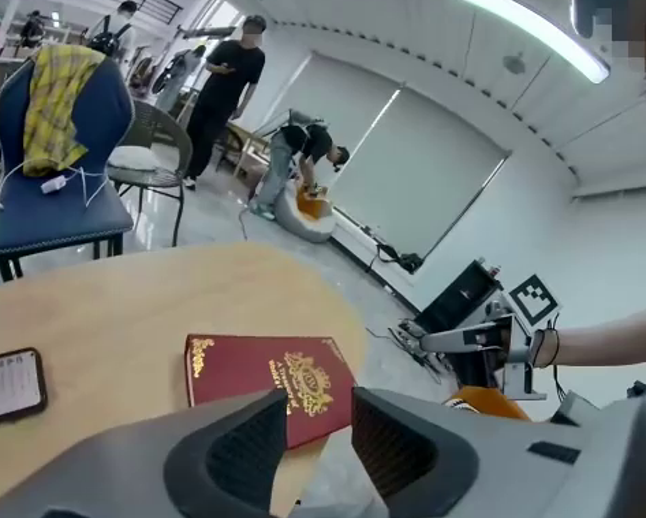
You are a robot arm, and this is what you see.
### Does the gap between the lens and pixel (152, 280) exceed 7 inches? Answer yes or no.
Yes

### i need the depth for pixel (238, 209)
In this image, the depth of pixel (238, 209) is roughly 202.9 centimetres.

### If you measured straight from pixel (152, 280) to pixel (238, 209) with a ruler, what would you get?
Pixel (152, 280) and pixel (238, 209) sit about 187.1 centimetres from each other.

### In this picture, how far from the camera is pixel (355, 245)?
Pixel (355, 245) appears at a camera distance of 279.5 centimetres.

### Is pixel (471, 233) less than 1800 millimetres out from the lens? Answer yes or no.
No

